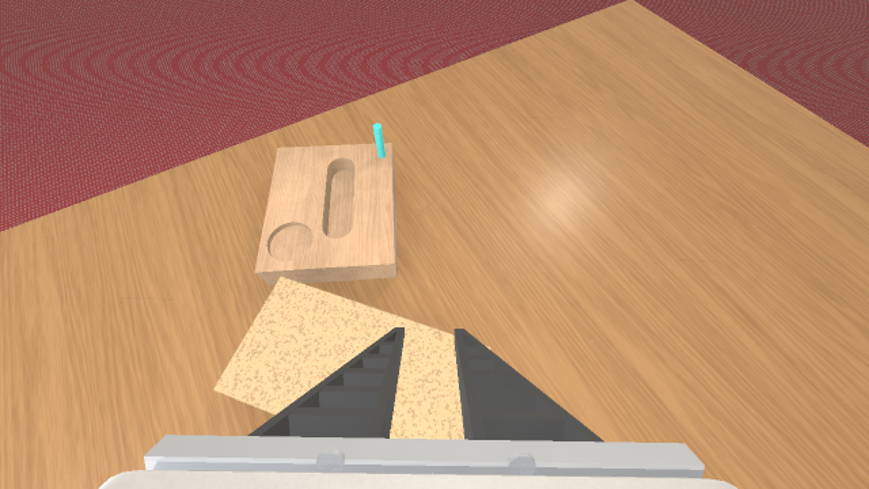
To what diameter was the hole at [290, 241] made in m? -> 0.043m
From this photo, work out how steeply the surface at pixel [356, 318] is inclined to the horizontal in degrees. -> 0°
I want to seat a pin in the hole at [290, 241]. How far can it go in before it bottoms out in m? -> 0.006m
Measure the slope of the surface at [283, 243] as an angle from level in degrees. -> 0°
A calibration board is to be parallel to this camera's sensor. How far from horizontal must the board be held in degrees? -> 28°
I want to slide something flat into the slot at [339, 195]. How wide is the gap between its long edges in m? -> 0.030m
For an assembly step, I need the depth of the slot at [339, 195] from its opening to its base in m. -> 0.019m
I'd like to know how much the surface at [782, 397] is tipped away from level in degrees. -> 0°
